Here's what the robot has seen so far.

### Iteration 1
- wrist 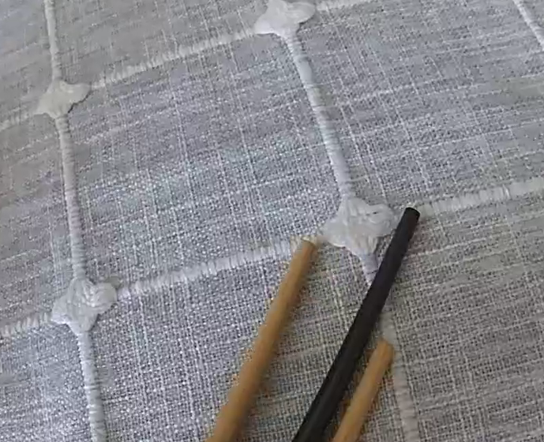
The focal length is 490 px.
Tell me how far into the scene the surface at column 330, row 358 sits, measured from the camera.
130 mm.
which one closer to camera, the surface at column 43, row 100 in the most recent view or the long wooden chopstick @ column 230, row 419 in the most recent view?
The long wooden chopstick @ column 230, row 419 in the most recent view.

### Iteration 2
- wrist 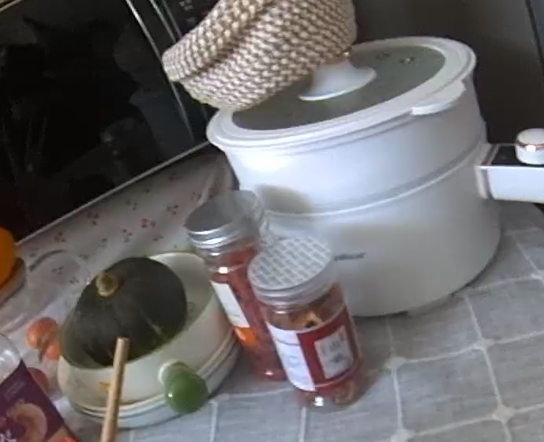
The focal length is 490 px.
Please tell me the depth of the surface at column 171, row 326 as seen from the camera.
464 mm.
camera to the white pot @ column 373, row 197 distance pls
429 mm.
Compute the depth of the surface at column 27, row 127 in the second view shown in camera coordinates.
595 mm.
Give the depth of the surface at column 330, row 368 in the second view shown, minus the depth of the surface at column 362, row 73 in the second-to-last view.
244 mm.

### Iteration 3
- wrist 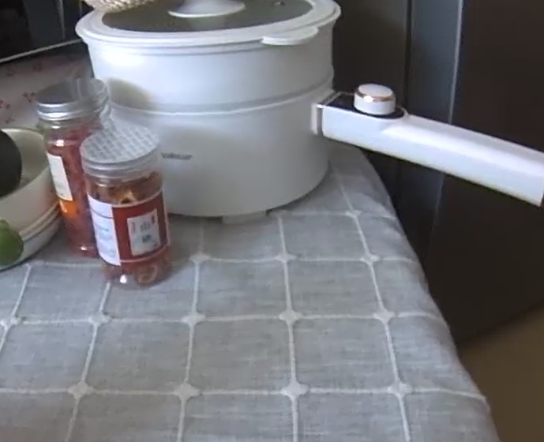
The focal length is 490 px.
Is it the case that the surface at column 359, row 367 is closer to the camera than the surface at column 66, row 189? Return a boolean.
True
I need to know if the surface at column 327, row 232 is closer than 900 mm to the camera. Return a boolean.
True
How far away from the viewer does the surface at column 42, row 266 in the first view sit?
152 mm.
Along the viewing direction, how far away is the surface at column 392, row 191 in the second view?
427 mm.
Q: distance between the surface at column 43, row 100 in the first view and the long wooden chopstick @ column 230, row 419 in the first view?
116 mm.
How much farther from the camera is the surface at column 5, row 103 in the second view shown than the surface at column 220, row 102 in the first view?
413 mm.
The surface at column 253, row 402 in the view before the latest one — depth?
455 mm.
